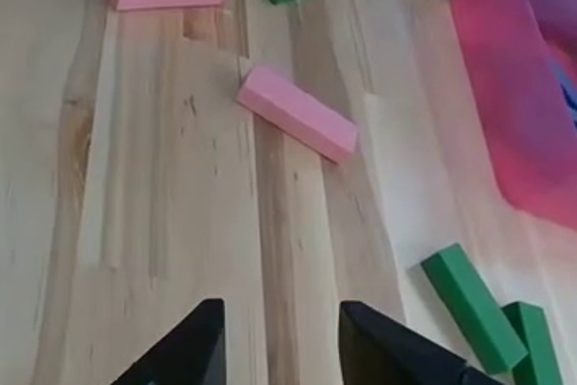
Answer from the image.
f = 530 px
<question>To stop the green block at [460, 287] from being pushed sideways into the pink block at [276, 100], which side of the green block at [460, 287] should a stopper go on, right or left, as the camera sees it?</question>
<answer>left</answer>
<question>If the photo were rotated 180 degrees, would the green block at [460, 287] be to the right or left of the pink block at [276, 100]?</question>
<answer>left</answer>
